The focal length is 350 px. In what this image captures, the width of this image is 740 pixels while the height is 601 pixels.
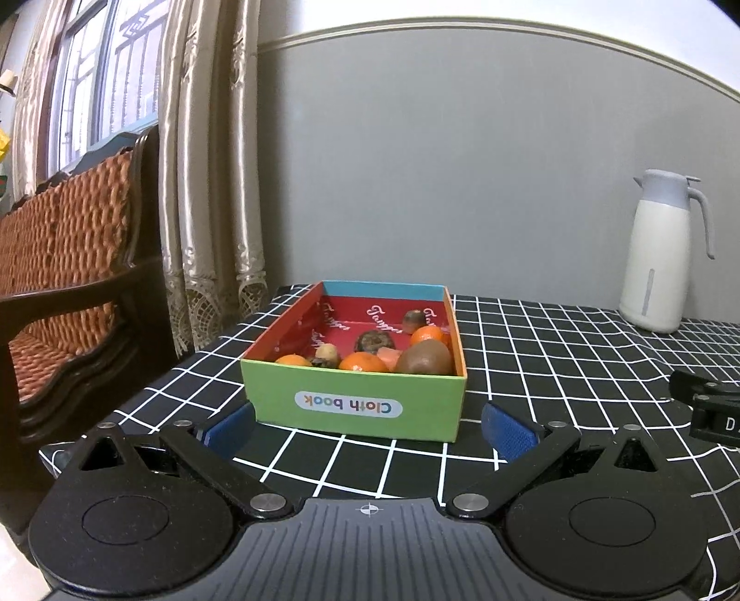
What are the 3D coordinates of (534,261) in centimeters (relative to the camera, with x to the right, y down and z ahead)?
(29.8, -10.5, 56.9)

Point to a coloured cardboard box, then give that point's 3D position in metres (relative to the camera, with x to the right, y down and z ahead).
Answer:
(353,407), at (-0.011, 0.062, 0.236)

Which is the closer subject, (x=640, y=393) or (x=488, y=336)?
(x=640, y=393)

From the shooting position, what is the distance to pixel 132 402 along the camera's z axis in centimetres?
26.8

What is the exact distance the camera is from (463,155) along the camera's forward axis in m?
0.547

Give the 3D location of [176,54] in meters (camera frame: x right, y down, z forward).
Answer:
(-0.383, -0.526, 0.453)

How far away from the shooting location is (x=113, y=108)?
0.961 m

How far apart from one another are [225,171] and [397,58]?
400 mm

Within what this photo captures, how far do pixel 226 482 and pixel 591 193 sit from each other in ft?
2.176

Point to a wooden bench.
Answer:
(64,277)

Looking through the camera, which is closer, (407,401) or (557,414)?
(407,401)

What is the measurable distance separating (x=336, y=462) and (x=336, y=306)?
0.265m

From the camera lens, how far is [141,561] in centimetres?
3.6

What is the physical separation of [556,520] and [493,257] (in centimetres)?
59.2

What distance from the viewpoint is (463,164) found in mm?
552

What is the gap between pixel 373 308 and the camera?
0.454 m

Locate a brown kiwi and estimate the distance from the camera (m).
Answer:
(425,358), 0.280 m

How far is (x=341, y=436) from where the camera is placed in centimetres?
24.9

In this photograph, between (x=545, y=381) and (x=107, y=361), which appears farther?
(x=107, y=361)

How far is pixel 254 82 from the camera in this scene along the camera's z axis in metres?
0.537
